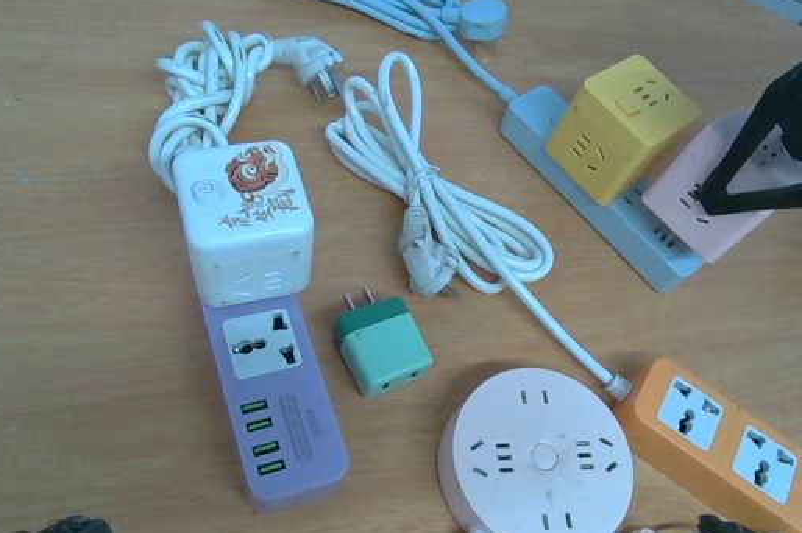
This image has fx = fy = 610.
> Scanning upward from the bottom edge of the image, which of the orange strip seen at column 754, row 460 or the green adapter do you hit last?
The green adapter.
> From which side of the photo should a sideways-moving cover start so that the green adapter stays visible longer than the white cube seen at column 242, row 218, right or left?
Left.
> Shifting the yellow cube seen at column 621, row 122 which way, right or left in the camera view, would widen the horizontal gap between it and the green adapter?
Right.
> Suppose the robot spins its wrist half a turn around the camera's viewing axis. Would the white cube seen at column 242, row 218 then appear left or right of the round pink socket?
Right.
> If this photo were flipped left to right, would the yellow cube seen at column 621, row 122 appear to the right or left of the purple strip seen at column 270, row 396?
Left.
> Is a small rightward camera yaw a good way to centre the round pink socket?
Yes.
